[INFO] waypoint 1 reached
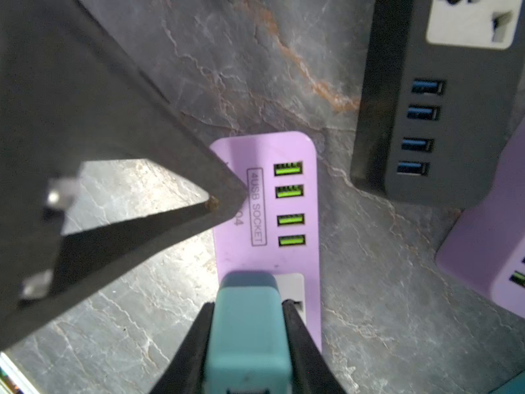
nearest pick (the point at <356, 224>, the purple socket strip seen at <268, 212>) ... purple socket strip seen at <268, 212>
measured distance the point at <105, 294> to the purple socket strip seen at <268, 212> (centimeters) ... 12.3
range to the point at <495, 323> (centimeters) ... 15.8
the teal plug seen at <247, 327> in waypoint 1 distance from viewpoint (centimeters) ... 7.4
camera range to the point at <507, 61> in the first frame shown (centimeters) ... 9.5
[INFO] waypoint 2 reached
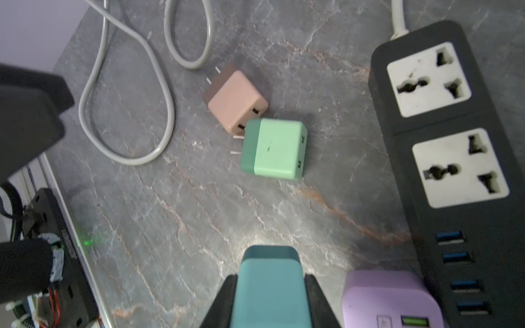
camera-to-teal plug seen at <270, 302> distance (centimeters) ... 7.2
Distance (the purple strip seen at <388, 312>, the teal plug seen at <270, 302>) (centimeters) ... 8.7
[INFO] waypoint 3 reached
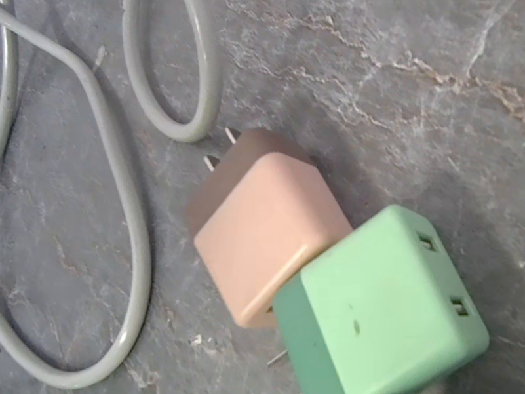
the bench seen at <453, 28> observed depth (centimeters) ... 13.0
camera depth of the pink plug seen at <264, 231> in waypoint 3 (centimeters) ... 13.5
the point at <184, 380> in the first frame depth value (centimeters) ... 5.9
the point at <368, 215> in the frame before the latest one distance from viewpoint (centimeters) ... 15.4
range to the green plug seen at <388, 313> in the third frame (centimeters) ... 10.1
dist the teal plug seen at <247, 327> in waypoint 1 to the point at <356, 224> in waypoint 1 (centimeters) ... 9.2
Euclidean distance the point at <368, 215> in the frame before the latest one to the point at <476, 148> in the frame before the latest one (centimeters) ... 7.0
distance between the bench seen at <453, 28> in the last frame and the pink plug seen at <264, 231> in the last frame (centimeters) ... 8.2
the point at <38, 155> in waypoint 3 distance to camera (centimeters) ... 31.1
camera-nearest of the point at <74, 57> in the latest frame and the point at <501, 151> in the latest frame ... point at <501, 151> in the latest frame
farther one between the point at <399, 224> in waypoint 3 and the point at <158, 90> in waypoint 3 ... point at <158, 90> in waypoint 3
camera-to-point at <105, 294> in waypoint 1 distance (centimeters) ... 13.8
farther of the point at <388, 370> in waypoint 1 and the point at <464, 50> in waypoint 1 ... point at <388, 370> in waypoint 1
